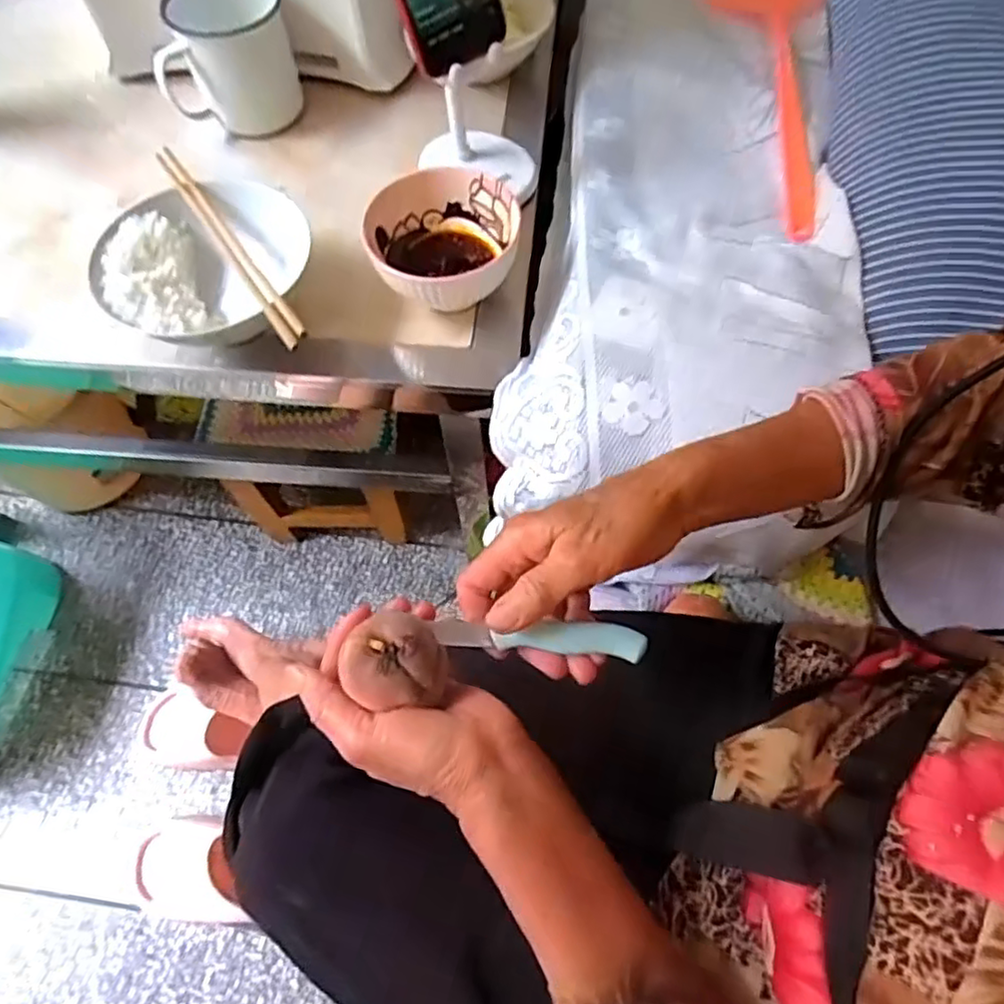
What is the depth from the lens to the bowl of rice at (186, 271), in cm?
48.9
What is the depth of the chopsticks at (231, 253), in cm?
45.2
